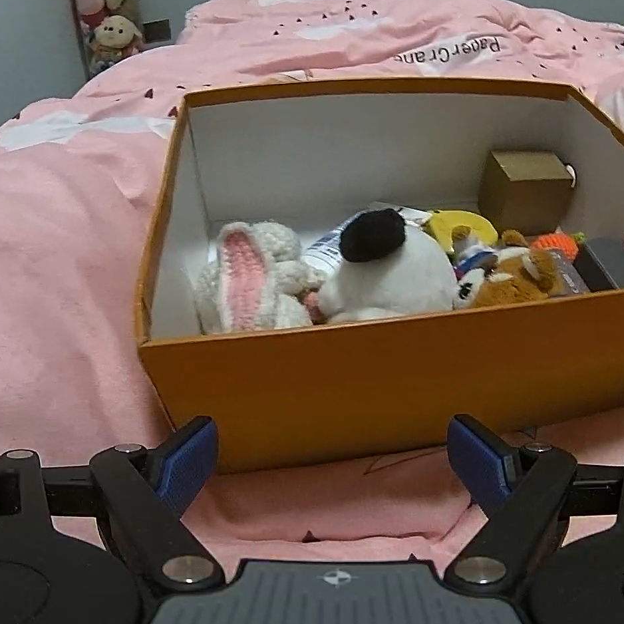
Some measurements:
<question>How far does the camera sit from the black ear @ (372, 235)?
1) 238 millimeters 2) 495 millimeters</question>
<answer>1)</answer>
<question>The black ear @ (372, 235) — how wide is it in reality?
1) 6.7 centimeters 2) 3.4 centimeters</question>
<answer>2)</answer>
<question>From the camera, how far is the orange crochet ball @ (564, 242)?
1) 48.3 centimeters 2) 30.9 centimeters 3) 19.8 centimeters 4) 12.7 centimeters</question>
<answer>2)</answer>
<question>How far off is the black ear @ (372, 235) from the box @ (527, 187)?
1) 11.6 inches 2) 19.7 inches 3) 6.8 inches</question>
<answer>3)</answer>
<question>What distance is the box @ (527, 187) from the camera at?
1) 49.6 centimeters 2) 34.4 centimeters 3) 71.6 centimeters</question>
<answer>2)</answer>
